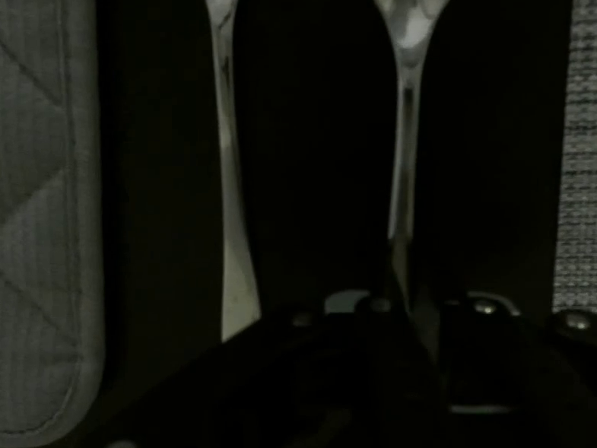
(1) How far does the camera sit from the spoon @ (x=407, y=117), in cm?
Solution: 15.8 centimeters
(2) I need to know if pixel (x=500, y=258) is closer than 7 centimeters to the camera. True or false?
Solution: false
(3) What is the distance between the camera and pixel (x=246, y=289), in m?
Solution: 0.177 meters
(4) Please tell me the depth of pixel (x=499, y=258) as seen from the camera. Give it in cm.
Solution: 16.9 centimeters
